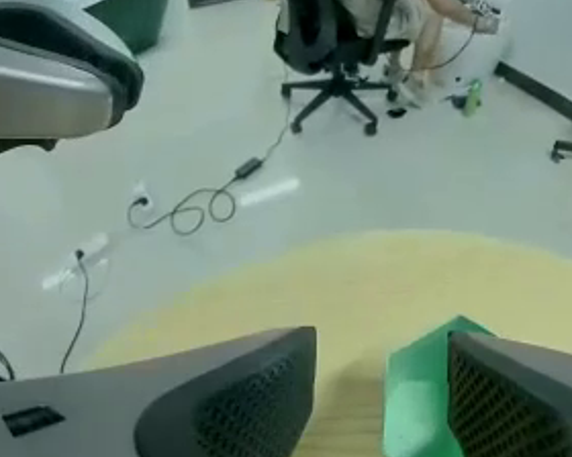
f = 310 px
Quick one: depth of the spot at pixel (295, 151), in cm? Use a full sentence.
In this image, the depth of the spot at pixel (295, 151) is roughly 244cm.

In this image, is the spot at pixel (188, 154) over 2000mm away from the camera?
Yes.

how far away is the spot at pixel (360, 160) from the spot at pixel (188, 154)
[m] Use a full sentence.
The 3D distance between the spot at pixel (188, 154) and the spot at pixel (360, 160) comes to 1.49m.

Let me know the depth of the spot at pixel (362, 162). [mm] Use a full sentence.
From where the picture was taken, the spot at pixel (362, 162) is about 2250mm away.

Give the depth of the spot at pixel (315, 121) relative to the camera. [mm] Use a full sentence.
In this image, the depth of the spot at pixel (315, 121) is roughly 2618mm.

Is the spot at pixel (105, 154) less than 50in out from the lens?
No.

